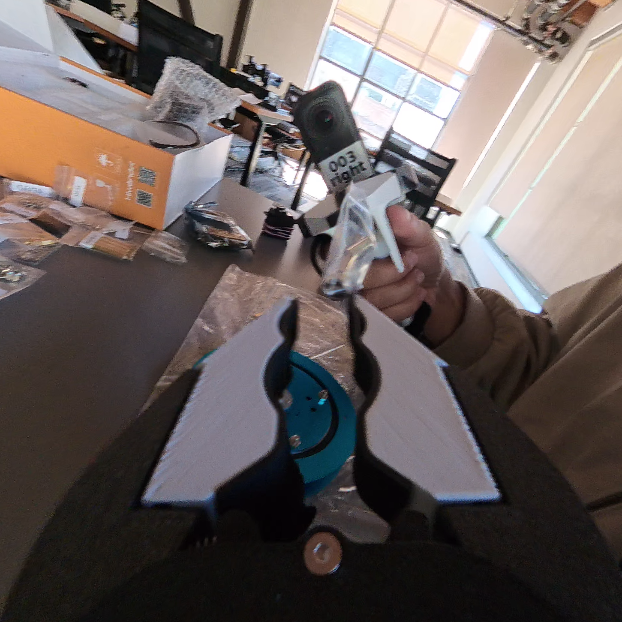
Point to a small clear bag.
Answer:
(347, 252)

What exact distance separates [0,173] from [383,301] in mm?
421

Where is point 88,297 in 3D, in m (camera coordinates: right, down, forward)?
(-0.175, -0.009, 0.288)

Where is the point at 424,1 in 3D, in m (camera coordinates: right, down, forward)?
(1.653, -4.367, 5.102)

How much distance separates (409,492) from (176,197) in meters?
0.45

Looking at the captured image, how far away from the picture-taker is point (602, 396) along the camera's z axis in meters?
0.28

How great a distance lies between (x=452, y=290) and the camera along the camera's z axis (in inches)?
13.69

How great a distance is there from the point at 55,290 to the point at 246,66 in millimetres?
4450

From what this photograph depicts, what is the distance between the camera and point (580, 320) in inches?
14.85

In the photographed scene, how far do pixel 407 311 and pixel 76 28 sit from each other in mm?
3539

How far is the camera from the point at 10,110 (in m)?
0.36

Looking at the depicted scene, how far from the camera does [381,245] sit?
21.7 centimetres

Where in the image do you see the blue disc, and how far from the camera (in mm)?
(317, 413), 237 mm

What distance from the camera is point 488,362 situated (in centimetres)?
36.7

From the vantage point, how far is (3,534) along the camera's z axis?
148mm

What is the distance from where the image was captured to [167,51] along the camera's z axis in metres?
1.98
